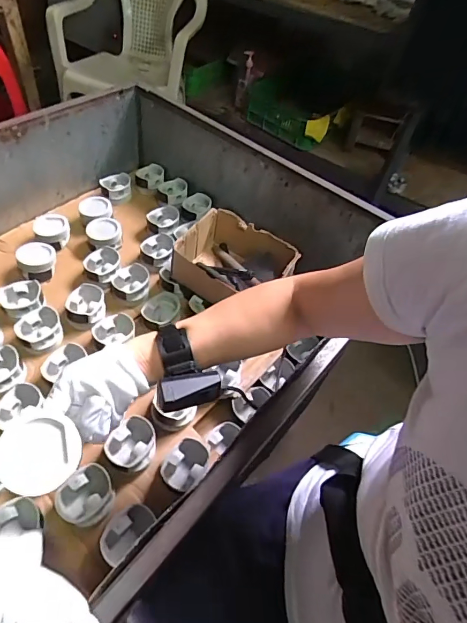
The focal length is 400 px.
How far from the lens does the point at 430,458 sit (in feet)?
0.884

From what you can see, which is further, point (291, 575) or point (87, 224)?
point (87, 224)

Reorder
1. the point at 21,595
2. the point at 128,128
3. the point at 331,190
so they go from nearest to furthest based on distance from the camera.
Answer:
the point at 21,595
the point at 331,190
the point at 128,128

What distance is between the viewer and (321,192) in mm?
764

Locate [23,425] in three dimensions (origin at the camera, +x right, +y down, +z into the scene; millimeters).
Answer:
(-205, 111, 392)

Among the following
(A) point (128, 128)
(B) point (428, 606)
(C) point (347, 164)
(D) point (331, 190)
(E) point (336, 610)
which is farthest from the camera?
(C) point (347, 164)

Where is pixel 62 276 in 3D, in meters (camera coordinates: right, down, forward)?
(-0.365, -0.075, 0.836)

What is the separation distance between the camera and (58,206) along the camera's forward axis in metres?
0.970

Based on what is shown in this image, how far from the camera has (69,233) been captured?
86.4 cm

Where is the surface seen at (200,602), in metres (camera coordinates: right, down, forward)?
(-0.033, 0.282, 0.414)

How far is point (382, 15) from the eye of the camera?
53.68 inches

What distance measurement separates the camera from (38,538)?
1.299 ft

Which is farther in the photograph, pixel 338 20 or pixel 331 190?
pixel 338 20

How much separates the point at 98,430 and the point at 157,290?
439 mm

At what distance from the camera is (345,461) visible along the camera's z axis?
47.4 cm

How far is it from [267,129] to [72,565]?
1.708 meters

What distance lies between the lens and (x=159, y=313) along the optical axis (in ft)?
2.517

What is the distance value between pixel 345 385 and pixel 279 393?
0.723m

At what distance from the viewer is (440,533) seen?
25.9 centimetres

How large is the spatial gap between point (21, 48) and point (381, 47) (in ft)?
4.475

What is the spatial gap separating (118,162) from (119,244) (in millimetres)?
286

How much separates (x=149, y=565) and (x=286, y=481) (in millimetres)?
184

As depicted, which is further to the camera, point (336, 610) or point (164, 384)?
point (164, 384)
